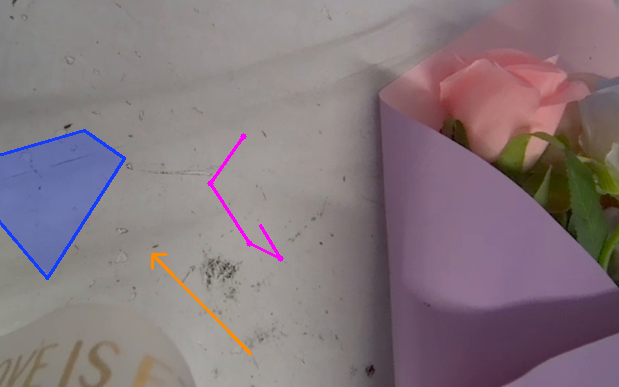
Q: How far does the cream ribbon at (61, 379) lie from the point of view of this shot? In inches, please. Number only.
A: 3.0
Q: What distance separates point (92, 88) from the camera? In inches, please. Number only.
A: 6.8
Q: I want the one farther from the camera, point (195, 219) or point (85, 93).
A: point (195, 219)
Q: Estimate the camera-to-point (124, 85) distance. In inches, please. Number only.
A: 7.1
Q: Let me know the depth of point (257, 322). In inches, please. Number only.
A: 8.4
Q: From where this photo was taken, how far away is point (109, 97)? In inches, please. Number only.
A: 7.0
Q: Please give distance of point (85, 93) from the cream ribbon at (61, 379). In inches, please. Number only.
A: 5.1
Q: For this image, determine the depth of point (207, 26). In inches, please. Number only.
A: 7.9
